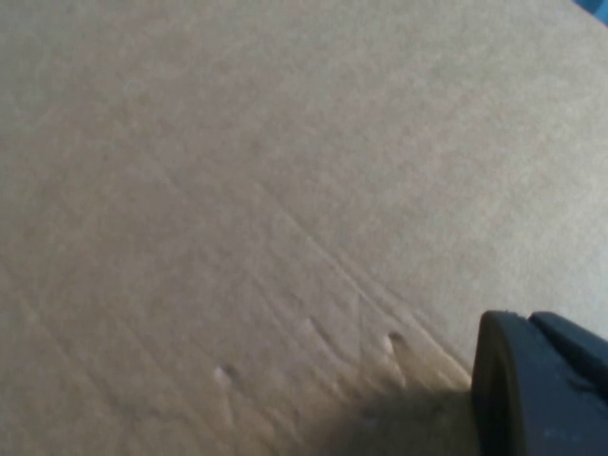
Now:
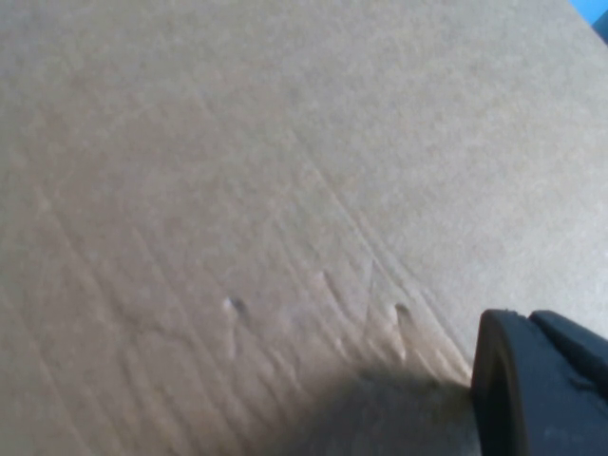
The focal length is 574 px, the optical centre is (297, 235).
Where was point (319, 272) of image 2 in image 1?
[306, 319]
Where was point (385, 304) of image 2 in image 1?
[377, 336]
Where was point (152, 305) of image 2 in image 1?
[146, 390]
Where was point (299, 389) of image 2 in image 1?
[302, 443]
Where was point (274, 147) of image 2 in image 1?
[243, 205]
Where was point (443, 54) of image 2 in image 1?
[402, 65]
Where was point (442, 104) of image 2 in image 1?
[408, 117]
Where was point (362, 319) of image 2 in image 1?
[356, 357]
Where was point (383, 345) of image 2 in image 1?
[381, 378]
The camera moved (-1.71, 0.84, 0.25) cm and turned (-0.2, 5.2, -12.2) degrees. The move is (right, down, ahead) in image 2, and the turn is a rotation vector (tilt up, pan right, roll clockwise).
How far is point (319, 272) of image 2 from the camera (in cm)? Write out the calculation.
In image 1: (306, 319)
Lens distortion: small
With the camera's turn undone = (306, 319) rotated by (0.2, -5.2, 12.2) degrees = (236, 312)
Disparity in x = 236 - 319 = -83 px
Pixels from centre = 236 - 297 = -61 px
Depth = (focal length × move right - pixels from centre × move ahead) / disparity = (574 × (-1.71) - (-61) × 0.25) / (-83) = (-981.54 - (-15.25)) / (-83) = -966.29 / (-83) = 11.6 cm
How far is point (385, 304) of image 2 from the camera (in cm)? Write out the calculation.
In image 1: (377, 336)
Lens distortion: small
With the camera's turn undone = (377, 336) rotated by (0.2, -5.2, 12.2) degrees = (302, 342)
Disparity in x = 302 - 385 = -83 px
Pixels from centre = 302 - 297 = 5 px
Depth = (focal length × move right - pixels from centre × move ahead) / disparity = (574 × (-1.71) - 5 × 0.25) / (-83) = (-981.54 - 1.25) / (-83) = -982.79 / (-83) = 11.8 cm
